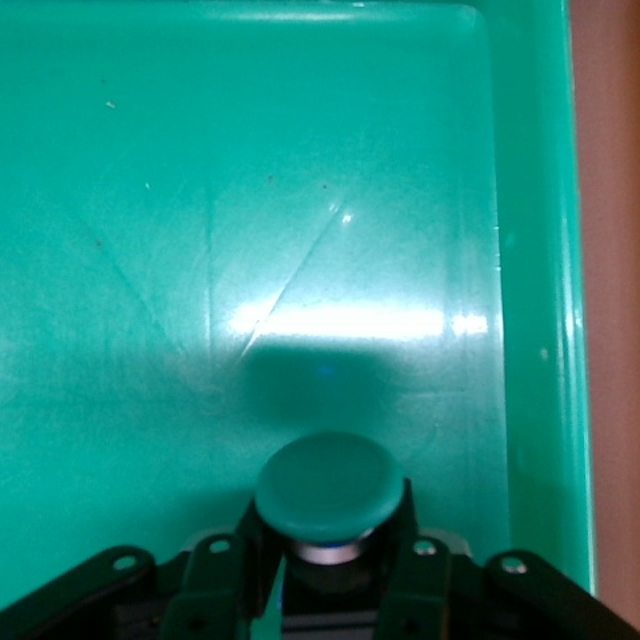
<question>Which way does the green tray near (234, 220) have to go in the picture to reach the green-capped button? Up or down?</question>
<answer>down</answer>
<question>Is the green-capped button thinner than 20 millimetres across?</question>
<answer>nope</answer>
